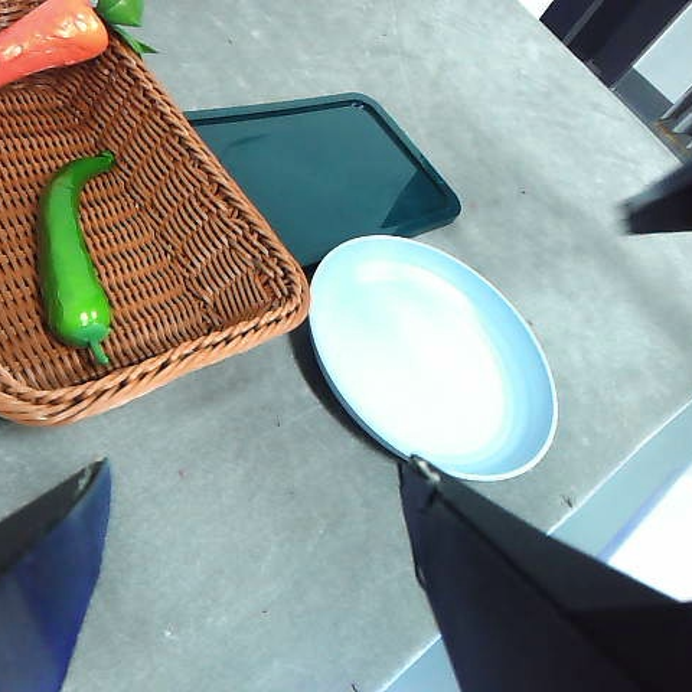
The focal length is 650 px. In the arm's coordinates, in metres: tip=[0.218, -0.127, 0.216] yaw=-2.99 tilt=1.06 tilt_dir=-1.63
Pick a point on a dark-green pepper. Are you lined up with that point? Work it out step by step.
Dark-green pepper: pixel (71, 263)
Where the gripper would land if lowered straight down: (95, 685)
Error right in the image ≈ -0.051 m
Error up in the image ≈ 0.190 m
Image right, in the arm's axes = (cos(yaw), sin(yaw)) = (cos(-2.99), sin(-2.99)) = (-0.989, -0.151)
Image up, in the arm's axes = (-sin(yaw), cos(yaw)) = (0.151, -0.989)
Move = error right × image right + error up × image up = -0.051 × (-0.989, -0.151) + 0.190 × (0.151, -0.989) = (0.079, -0.180) m
Target = tip + move = (0.218, -0.127) + (0.079, -0.180) = (0.297, -0.307) m
Distance to move = √(0.079² + (-0.180)²) = 0.197 m
Lined up (within 0.02 m)? 0.197 ≥ 0.02, so no
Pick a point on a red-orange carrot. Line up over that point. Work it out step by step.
Red-orange carrot: pixel (33, 38)
Where the gripper would land if lowered straight down: (95, 685)
Error right in the image ≈ -0.102 m
Error up in the image ≈ 0.337 m
Image right, in the arm's axes = (cos(yaw), sin(yaw)) = (cos(-2.99), sin(-2.99)) = (-0.989, -0.151)
Image up, in the arm's axes = (-sin(yaw), cos(yaw)) = (0.151, -0.989)
Move = error right × image right + error up × image up = -0.102 × (-0.989, -0.151) + 0.337 × (0.151, -0.989) = (0.152, -0.318) m
Target = tip + move = (0.218, -0.127) + (0.152, -0.318) = (0.370, -0.445) m
Distance to move = √(0.152² + (-0.318)²) = 0.352 m
Already lined up (within 0.02 m)? 0.352 ≥ 0.02, so no
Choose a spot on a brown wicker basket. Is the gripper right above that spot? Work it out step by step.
Brown wicker basket: pixel (221, 309)
Where the gripper would land if lowered straight down: (95, 685)
Error right in the image ≈ 0.040 m
Error up in the image ≈ 0.207 m
Image right, in the arm's axes = (cos(yaw), sin(yaw)) = (cos(-2.99), sin(-2.99)) = (-0.989, -0.151)
Image up, in the arm's axes = (-sin(yaw), cos(yaw)) = (0.151, -0.989)
Move = error right × image right + error up × image up = 0.040 × (-0.989, -0.151) + 0.207 × (0.151, -0.989) = (-0.008, -0.211) m
Target = tip + move = (0.218, -0.127) + (-0.008, -0.211) = (0.210, -0.338) m
Distance to move = √((-0.008)² + (-0.211)²) = 0.211 m
Lined up (within 0.02 m)? 0.211 ≥ 0.02, so no
